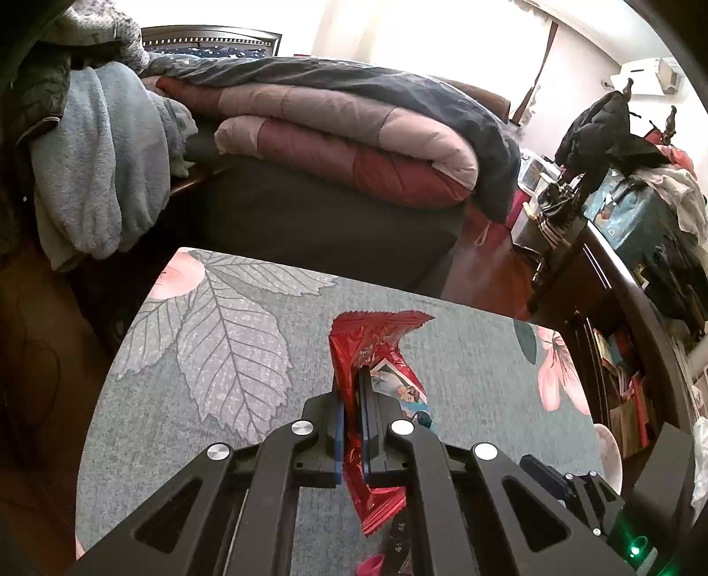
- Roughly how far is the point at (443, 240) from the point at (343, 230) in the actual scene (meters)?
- 0.193 m
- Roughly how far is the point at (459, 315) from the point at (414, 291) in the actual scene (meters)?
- 0.233 m
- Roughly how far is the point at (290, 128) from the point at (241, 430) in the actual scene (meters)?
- 0.516 m
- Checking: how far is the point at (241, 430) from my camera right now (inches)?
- 6.7 in
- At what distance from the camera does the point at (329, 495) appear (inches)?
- 6.1 in
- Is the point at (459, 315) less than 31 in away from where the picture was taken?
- yes
